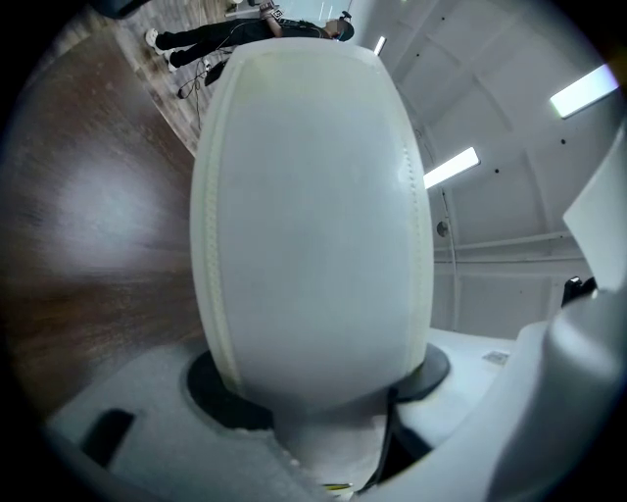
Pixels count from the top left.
Give me the depth of point (370, 198). Give it in inches.
2.6in.
What distance is point (295, 181) from the camera at in inches?
2.4in.
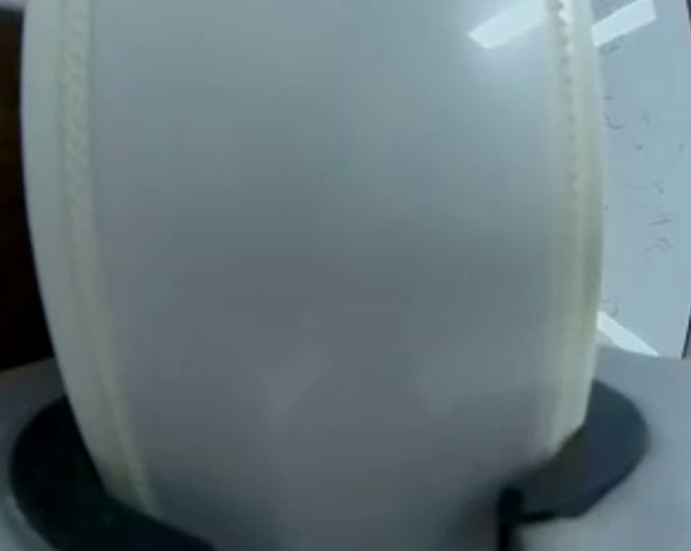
Give me the depth of point (647, 273). Give it in inches.
32.2in.
What distance is point (642, 209) from the camera at in inches?
29.8in.
